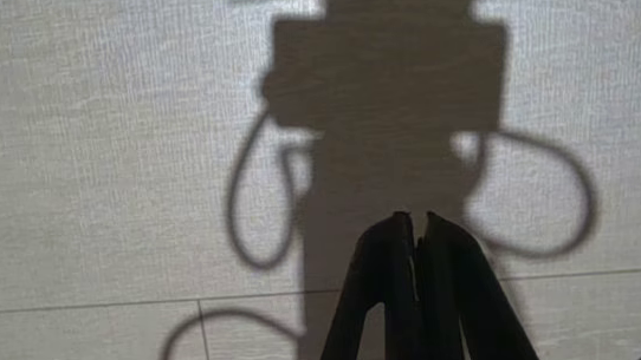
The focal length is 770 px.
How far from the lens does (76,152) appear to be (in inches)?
18.22

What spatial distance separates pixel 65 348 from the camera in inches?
19.50

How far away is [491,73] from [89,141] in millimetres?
235

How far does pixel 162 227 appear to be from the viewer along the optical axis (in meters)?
0.471

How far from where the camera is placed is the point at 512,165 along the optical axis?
17.79 inches

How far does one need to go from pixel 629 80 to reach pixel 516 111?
0.065m

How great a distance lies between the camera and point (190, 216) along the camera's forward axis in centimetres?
46.8

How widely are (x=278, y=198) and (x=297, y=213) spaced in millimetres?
14

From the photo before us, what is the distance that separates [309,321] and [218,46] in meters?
0.175

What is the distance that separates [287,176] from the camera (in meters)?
0.460

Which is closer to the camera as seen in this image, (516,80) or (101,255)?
(516,80)

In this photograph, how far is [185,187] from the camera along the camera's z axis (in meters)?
0.464

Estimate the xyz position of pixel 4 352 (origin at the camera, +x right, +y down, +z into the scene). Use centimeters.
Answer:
(-20.6, 11.3, 49.8)

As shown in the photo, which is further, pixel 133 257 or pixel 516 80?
pixel 133 257

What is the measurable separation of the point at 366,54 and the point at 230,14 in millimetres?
78

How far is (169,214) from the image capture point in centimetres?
46.9

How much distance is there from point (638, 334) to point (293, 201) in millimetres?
233

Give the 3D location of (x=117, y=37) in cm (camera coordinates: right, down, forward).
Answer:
(-11.3, -7.8, 44.5)

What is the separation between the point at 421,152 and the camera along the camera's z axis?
452mm

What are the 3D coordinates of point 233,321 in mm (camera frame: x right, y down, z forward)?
(-55, 90, 484)
